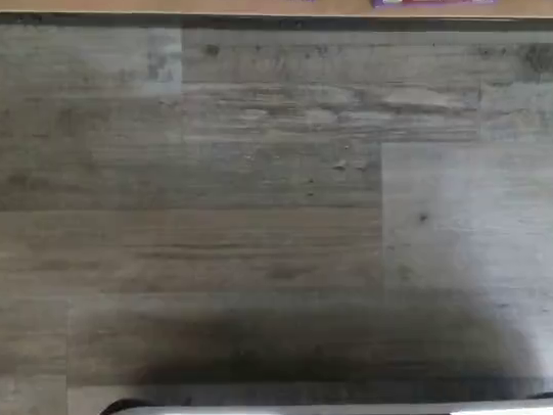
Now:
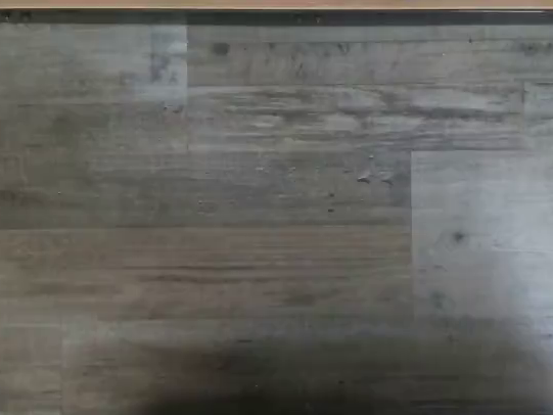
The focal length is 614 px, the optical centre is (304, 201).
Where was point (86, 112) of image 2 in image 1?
[90, 106]
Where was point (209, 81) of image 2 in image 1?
[201, 78]
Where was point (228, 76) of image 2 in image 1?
[218, 74]
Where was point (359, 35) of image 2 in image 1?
[335, 39]
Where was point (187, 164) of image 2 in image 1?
[181, 152]
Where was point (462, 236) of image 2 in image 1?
[426, 218]
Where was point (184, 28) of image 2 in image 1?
[179, 31]
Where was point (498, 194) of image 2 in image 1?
[457, 181]
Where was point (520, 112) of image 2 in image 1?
[477, 109]
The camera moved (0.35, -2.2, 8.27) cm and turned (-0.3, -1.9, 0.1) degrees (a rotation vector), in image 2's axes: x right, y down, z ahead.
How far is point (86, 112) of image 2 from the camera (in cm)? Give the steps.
Match in image 1: (90, 106)
Lens distortion: small
Without the rotation = (90, 106) rotated by (0.3, 1.9, -0.1) degrees = (112, 104)
Disparity in x = 112 - 86 = 26 px
Pixels from centre = 112 - 304 = -192 px
Depth = (focal length * move right - pixels from centre * move ahead) / disparity = (614 * 0.35 - (-192) * 8.27) / 26 = (214.9 - (-1587.84)) / 26 = 1802.74 / 26 = 69.3 cm
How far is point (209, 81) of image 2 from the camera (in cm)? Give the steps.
Match in image 1: (201, 78)
Lens distortion: small
Without the rotation = (201, 78) rotated by (0.3, 1.9, -0.1) degrees = (222, 75)
Disparity in x = 222 - 209 = 13 px
Pixels from centre = 222 - 304 = -82 px
Depth = (focal length * move right - pixels from centre * move ahead) / disparity = (614 * 0.35 - (-82) * 8.27) / 13 = (214.9 - (-678.14)) / 13 = 893.04 / 13 = 68.7 cm
